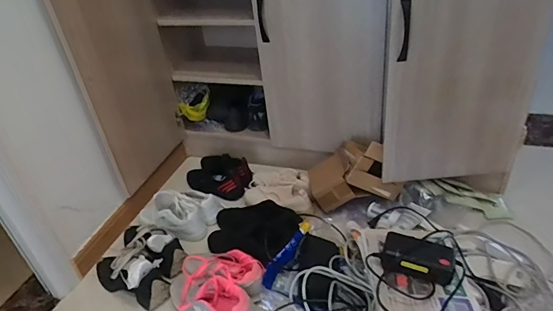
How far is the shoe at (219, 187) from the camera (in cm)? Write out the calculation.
Opposite edges: (186, 175), (244, 193)
Real size across the line of sight ≈ 21.6 cm
Size in pixels = √((244 − 186)² + (193 − 175)²) = 61 px
Focal length ≈ 400 px
Depth = focal length × real size / size in pixels = 400 × 21.6 / 61 = 141.6 cm
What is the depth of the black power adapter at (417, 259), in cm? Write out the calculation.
Opposite edges: (381, 251), (455, 270)
Real size across the line of sight ≈ 17.3 cm
Size in pixels = √((455 − 381)² + (270 − 251)²) = 76 px
Depth = focal length × real size / size in pixels = 400 × 17.3 / 76 = 91.1 cm
